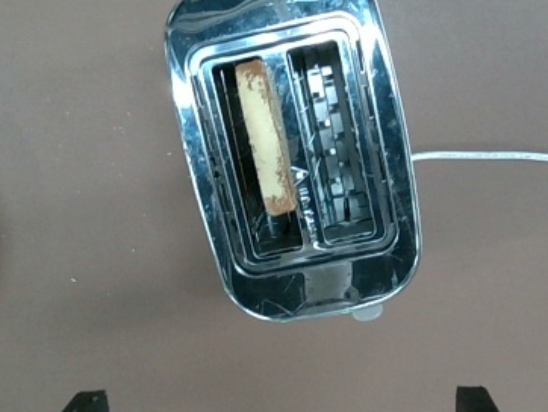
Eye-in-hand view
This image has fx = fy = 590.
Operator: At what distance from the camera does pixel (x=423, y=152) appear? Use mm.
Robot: 575
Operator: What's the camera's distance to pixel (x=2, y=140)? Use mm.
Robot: 616
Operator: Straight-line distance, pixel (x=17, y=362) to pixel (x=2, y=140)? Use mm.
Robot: 244
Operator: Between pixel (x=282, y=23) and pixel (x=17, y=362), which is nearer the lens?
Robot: pixel (x=282, y=23)
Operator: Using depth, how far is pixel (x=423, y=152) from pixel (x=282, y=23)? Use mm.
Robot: 247
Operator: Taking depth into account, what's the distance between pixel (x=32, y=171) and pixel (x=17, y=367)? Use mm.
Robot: 220
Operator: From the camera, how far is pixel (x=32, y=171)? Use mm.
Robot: 620
